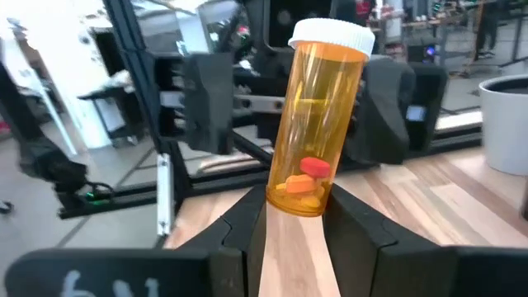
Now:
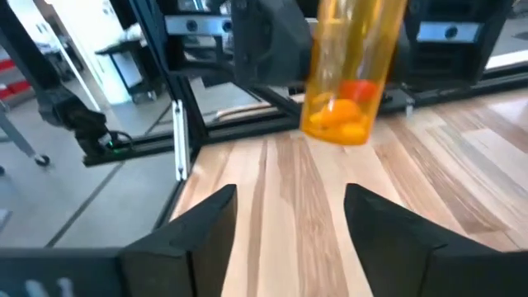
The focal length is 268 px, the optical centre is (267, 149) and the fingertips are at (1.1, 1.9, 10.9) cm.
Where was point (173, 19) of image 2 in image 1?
[168, 94]
